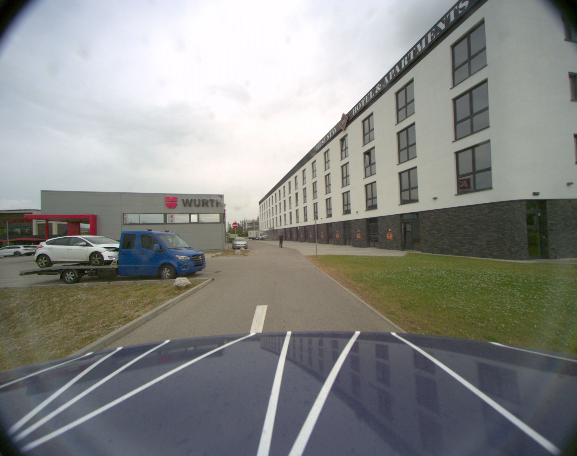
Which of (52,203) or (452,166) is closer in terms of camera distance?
(452,166)

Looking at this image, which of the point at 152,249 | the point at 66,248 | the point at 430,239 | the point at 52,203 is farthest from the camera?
the point at 52,203

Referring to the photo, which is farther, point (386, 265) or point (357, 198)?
point (357, 198)

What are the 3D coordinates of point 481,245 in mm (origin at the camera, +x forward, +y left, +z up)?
(10759, -10201, -826)

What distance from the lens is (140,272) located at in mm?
8639

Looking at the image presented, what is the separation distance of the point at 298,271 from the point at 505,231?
33.6ft

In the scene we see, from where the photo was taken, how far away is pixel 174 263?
8.55m

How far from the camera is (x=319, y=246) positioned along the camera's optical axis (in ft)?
79.5

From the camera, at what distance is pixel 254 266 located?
1241 centimetres

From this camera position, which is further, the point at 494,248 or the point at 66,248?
the point at 494,248

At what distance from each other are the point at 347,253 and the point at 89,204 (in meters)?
25.4

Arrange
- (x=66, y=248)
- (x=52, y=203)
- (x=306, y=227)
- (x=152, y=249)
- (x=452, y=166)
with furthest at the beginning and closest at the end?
(x=306, y=227)
(x=52, y=203)
(x=452, y=166)
(x=66, y=248)
(x=152, y=249)

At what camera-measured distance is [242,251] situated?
2052 cm

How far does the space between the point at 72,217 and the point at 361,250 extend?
1081 inches

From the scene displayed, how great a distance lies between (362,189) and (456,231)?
9.39 m

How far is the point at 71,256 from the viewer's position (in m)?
9.07

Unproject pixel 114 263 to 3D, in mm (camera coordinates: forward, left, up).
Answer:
(8780, 7578, -1416)

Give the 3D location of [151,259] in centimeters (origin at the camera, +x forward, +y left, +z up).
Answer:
(866, 590, -126)

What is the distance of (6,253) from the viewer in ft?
99.4

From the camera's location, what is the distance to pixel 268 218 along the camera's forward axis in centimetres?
6501

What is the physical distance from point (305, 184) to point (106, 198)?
2578 cm

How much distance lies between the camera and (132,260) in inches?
343

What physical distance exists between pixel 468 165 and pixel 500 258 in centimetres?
537
